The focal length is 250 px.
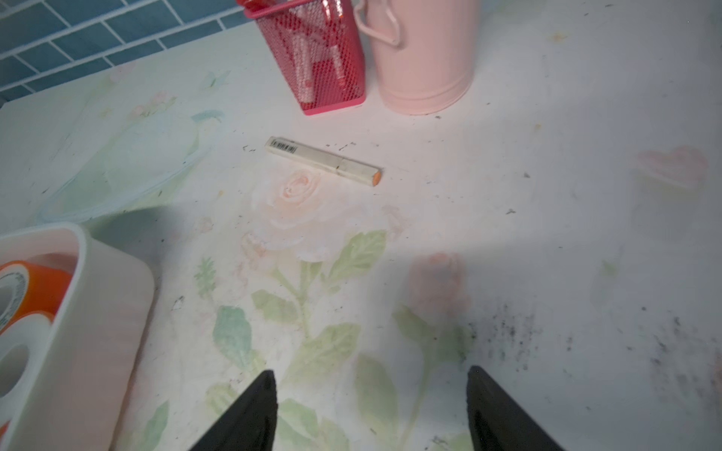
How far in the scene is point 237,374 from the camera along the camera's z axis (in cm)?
19.0

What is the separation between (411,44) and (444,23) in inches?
0.96

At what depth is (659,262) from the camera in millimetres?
154

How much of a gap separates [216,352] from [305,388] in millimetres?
81

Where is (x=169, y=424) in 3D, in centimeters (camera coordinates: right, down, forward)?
(-14.5, 13.2, 18.7)

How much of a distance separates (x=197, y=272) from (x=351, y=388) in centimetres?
17.3

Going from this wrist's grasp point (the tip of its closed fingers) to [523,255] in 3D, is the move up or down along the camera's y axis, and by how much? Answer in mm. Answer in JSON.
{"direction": "up", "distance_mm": 37}

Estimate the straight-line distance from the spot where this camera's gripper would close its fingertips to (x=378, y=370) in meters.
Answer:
0.081

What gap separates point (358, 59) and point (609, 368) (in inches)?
11.16

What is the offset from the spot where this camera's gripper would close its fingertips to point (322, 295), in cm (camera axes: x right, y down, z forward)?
(-3.3, -0.5, 10.2)

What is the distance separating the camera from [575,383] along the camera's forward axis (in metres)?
0.142

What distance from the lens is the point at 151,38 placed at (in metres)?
0.451

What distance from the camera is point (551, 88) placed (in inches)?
8.61

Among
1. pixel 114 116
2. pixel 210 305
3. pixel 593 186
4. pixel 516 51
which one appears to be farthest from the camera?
pixel 114 116

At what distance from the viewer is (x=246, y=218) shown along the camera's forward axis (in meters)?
0.246

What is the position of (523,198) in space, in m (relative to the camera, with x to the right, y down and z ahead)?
(0.119, -0.024, 0.189)

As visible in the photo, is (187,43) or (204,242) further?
(187,43)

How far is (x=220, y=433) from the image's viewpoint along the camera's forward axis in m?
0.066

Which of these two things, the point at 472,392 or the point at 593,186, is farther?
the point at 593,186

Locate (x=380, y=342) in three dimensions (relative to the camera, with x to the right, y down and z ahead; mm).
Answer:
(11, 70, 174)

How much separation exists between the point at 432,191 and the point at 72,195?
463 millimetres

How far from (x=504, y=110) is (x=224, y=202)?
27.9 cm

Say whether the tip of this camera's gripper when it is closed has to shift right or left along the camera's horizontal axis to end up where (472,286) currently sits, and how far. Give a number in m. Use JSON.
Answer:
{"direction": "right", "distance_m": 0.074}

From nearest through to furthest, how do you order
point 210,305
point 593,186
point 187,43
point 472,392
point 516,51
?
point 472,392
point 593,186
point 210,305
point 516,51
point 187,43

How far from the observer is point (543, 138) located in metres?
0.203

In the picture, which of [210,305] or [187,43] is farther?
[187,43]

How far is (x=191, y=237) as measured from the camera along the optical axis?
9.99 inches
